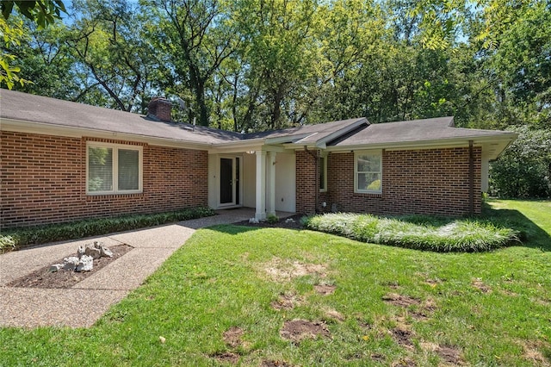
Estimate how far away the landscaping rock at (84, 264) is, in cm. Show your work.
Endpoints: (76, 266), (93, 266)
Actual span: about 29.0 cm
Span in the image = 93 - 76 = 17 px
Focal length: about 300 px
Depth = focal length * actual span / span in the image = 300 * 29.0 / 17 = 511.8 cm
